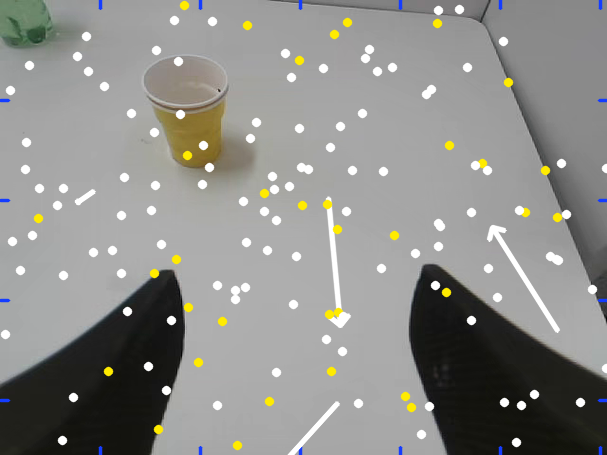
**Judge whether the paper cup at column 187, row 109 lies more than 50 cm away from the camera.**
No.

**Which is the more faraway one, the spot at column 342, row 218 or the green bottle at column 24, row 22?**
green bottle at column 24, row 22

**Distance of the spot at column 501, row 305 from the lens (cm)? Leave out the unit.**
37

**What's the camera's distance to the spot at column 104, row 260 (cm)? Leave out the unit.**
37

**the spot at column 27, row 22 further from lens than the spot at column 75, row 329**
Yes.

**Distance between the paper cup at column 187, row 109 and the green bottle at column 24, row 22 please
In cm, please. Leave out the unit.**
28

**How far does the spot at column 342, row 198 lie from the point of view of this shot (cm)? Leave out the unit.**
42

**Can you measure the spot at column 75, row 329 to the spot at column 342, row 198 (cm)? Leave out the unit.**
24

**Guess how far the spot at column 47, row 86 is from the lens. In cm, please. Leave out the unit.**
49

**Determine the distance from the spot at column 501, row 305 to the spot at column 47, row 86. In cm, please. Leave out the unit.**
48

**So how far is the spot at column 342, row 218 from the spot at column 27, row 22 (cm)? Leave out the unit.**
41

